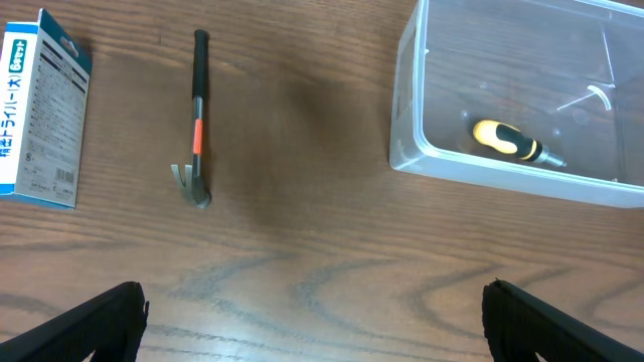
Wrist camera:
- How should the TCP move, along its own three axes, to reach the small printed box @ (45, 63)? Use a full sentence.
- The TCP reaches the small printed box @ (45, 63) after a tool-frame translation of 21.8 centimetres left, 4.4 centimetres up and 19.7 centimetres forward.
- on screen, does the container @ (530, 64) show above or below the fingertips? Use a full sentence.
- In the image, the container @ (530, 64) is above the fingertips.
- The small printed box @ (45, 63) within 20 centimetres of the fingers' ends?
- No.
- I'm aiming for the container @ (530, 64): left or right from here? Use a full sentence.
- The container @ (530, 64) is positioned to the gripper's right.
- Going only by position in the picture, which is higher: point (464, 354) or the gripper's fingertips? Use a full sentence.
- In the picture, the gripper's fingertips appear higher than point (464, 354).
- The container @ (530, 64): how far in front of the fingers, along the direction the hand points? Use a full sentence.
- The fingertips would draw level with the container @ (530, 64) after a forward move of 35.8 centimetres.
